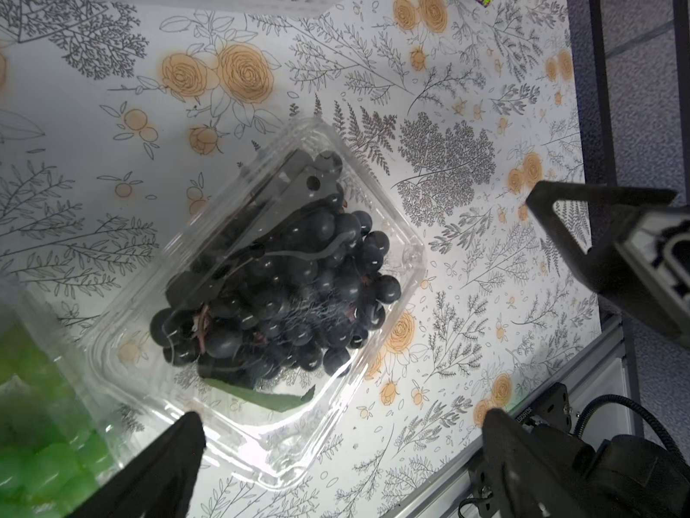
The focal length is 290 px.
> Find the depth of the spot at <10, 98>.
15.1 centimetres
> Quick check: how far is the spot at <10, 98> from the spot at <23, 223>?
6.2 centimetres
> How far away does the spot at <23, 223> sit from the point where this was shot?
15.4 centimetres
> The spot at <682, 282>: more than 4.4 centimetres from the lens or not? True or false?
True
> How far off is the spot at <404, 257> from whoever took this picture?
28.4 centimetres
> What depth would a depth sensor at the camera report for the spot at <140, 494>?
6.6 centimetres
